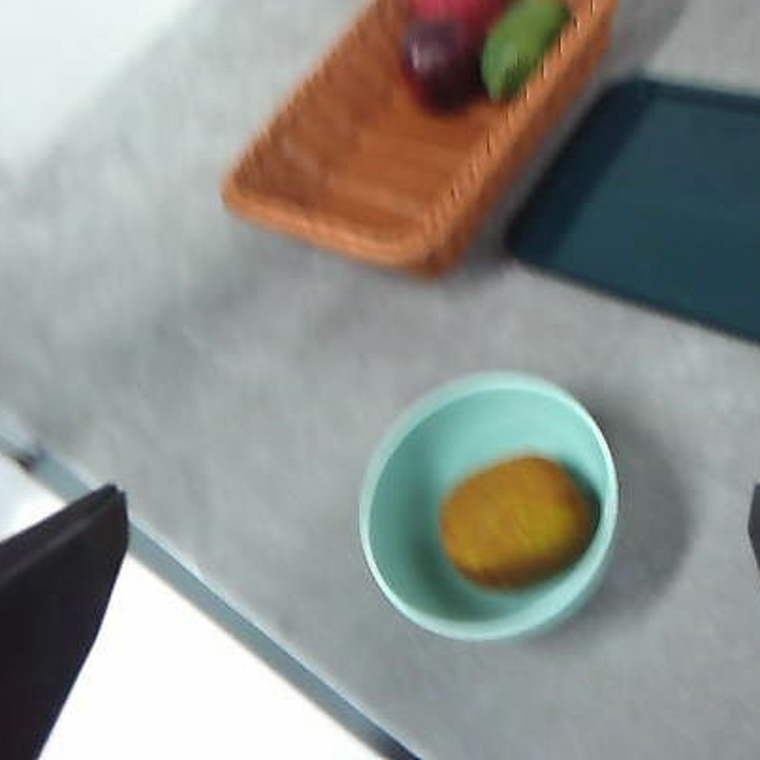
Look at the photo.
TCP to the mint-green bowl seen at (484, 420) along tool axis (centimeters): 27.5
the mint-green bowl seen at (484, 420) horizontal side vs hand: right
